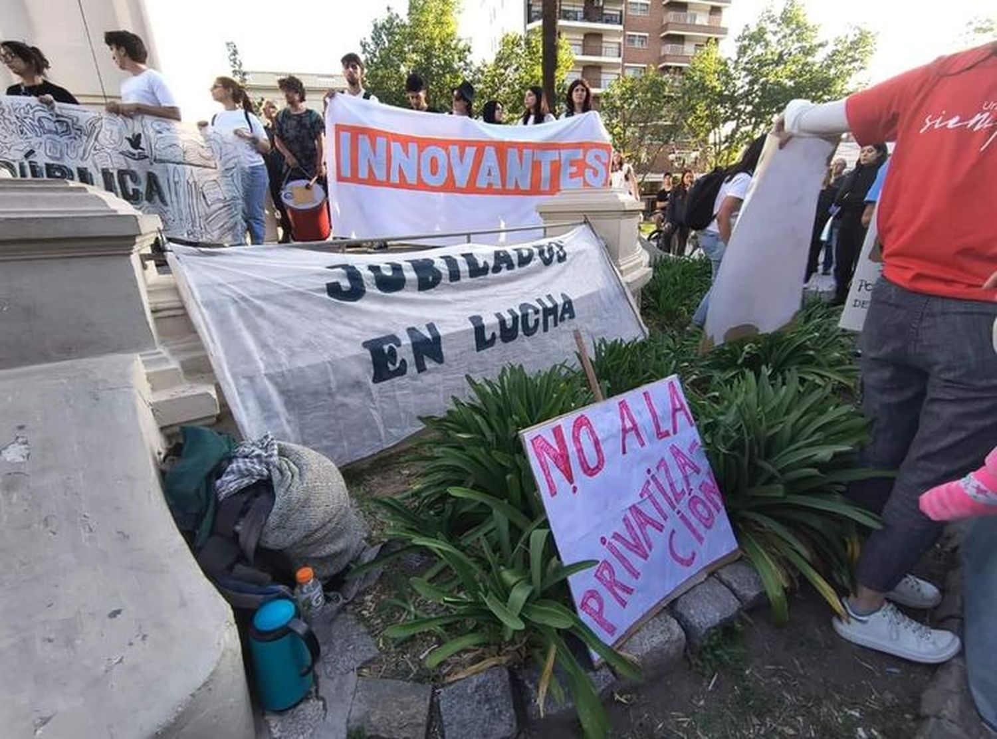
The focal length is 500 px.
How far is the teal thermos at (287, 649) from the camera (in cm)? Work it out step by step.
Edges: (273, 599), (294, 708)
Physical span across the line of sight ≈ 33.0 cm
Span in pixels = √((294 − 273)² + (708 − 599)²) = 111 px
Distance from the camera = focal length × physical span ÷ span in pixels = 500 × 33.0 ÷ 111 = 148.6 cm
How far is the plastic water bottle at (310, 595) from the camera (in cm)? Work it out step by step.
Edges: (302, 567), (316, 617)
Physical span across the line of sight ≈ 17.8 cm
Span in pixels = √((316 − 302)² + (617 − 567)²) = 52 px
Distance from the camera = focal length × physical span ÷ span in pixels = 500 × 17.8 ÷ 52 = 171.2 cm
